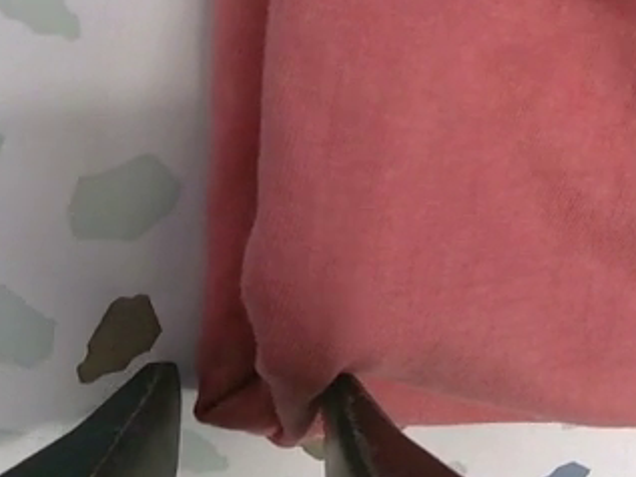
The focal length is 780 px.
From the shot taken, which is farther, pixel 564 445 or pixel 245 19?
pixel 564 445

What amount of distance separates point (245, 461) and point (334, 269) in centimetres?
5.4

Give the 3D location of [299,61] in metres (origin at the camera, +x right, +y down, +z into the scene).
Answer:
(-0.003, -0.028, 0.124)

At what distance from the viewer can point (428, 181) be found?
0.14 m

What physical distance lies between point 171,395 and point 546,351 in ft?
0.27

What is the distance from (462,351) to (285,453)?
4.5cm

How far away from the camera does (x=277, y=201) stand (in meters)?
0.13

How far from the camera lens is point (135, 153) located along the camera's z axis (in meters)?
0.13

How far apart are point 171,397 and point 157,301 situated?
21 millimetres

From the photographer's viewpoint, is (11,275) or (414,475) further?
(11,275)

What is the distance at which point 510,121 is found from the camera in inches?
5.66

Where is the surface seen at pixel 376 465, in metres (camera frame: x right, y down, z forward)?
(0.007, 0.027, 0.094)

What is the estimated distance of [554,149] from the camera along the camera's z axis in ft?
0.49

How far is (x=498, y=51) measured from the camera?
13.7cm

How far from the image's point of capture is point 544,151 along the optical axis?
14.9cm

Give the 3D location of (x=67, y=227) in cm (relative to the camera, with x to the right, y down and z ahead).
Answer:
(-4.2, -0.2, 12.9)

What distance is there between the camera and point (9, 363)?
0.449 ft

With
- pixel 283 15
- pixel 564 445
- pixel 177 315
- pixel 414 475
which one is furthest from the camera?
pixel 564 445

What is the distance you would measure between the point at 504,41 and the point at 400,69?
0.80 inches

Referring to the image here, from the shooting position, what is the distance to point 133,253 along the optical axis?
0.14 metres

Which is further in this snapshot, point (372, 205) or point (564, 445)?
point (564, 445)

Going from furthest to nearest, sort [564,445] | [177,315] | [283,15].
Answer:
[564,445], [177,315], [283,15]

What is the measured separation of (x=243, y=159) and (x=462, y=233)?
45mm
